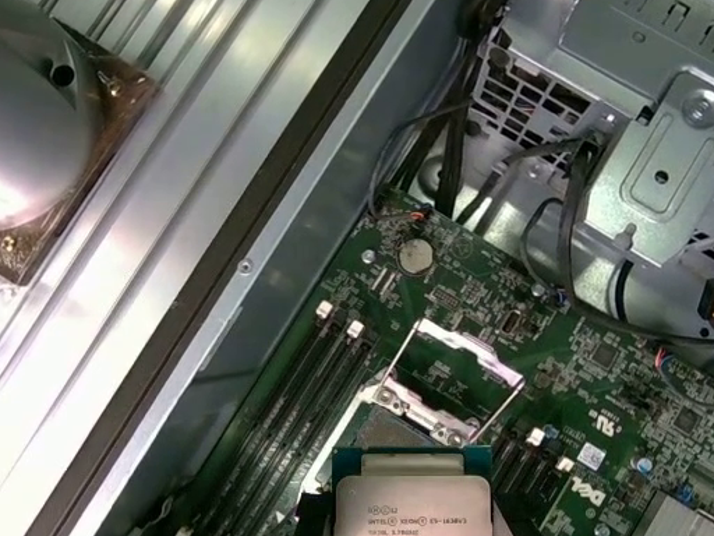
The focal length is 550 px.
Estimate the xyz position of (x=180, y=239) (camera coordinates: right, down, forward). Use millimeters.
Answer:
(-111, -18, 354)

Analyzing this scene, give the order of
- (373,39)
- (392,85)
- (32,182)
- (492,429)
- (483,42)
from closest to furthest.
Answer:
(373,39)
(392,85)
(483,42)
(492,429)
(32,182)

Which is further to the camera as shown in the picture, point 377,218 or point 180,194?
point 180,194

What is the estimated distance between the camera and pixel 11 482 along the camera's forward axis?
343 millimetres

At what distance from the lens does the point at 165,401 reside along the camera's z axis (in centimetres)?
17.4

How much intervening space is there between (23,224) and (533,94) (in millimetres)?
315

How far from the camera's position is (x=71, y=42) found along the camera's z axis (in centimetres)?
34.9

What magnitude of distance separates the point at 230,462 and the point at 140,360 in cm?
16.2

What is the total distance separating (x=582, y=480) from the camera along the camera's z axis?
301 mm

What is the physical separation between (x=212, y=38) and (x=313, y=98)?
220 millimetres

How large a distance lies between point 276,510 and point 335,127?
0.227 meters

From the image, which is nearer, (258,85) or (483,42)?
(483,42)

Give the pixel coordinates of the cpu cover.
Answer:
(467, 351)

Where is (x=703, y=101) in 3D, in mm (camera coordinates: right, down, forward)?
(156, -75, 244)

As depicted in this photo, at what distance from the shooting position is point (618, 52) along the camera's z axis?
24.9 cm

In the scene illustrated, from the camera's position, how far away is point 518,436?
0.988ft

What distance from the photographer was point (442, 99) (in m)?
0.329

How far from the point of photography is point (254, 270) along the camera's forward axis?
0.178 meters
